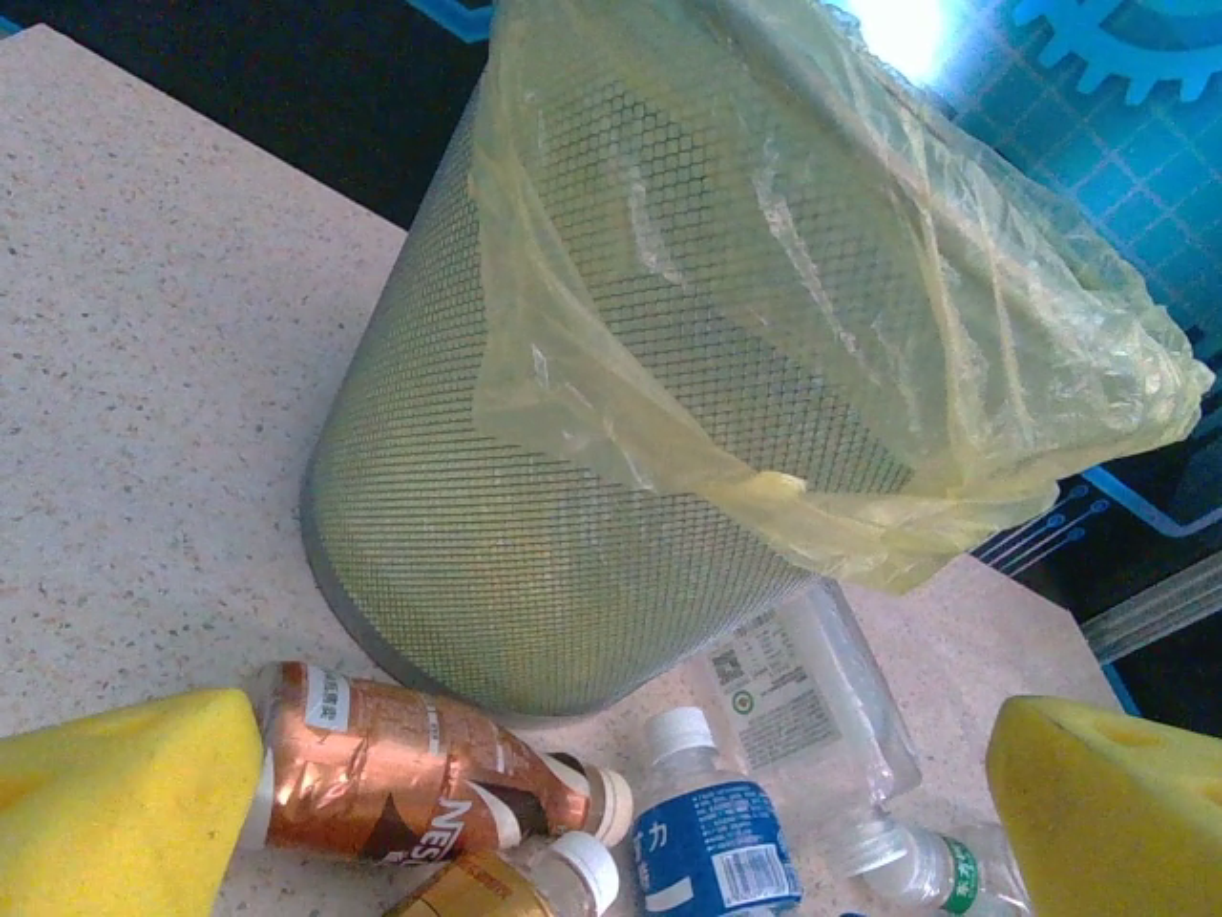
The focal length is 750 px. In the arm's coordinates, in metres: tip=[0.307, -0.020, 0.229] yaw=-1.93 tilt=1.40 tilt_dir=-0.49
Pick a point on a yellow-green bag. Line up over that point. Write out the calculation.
Yellow-green bag: at (821, 287)
Spot straight below the gripper: below the picture
Gap right in the picture ~ 0.031 m
Gap up in the picture ~ 0.100 m
Picture right, in the arm's axes = (cos(yaw), sin(yaw)) = (cos(-1.93), sin(-1.93)) = (-0.352, -0.936)
Picture up, in the arm's axes = (-sin(yaw), cos(yaw)) = (0.936, -0.352)
Move = gap right * picture right + gap up * picture up = 0.031 * (-0.352, -0.936) + 0.100 * (0.936, -0.352) = (0.083, -0.064) m
Goal = tip + move = (0.307, -0.020) + (0.083, -0.064) = (0.390, -0.084) m
Distance to move = sqrt(0.083**2 + (-0.064)**2) = 0.105 m
Lined up to begin with (within 0.02 m)? 0.105 >= 0.02, so no
